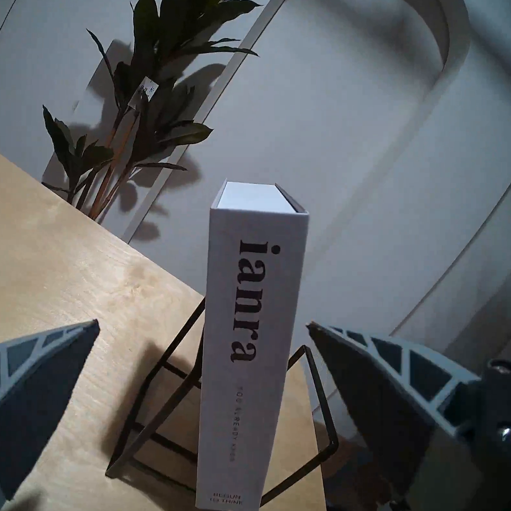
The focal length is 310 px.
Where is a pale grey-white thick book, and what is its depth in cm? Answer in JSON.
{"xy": [259, 225], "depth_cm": 14.4}
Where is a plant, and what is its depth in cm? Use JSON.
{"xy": [170, 33], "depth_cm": 102.3}
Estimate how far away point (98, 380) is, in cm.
30.1
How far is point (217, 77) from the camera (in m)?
1.253
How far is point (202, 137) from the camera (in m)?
1.248
